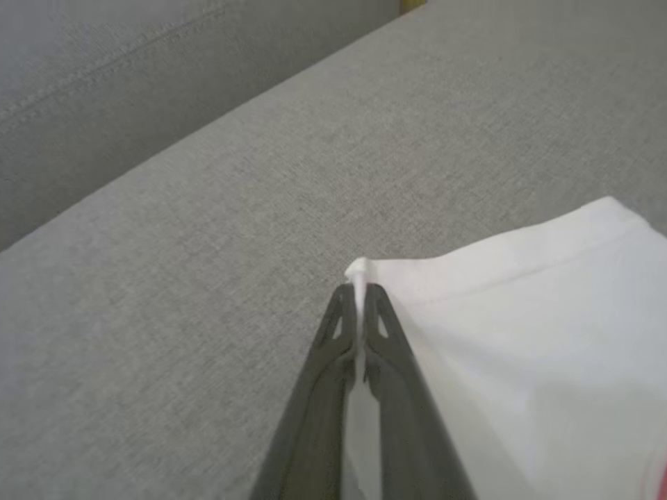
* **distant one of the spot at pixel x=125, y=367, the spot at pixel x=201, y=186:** the spot at pixel x=201, y=186
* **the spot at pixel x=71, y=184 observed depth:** 24.6cm
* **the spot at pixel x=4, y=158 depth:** 22.2cm
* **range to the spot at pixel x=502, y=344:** 10.5cm
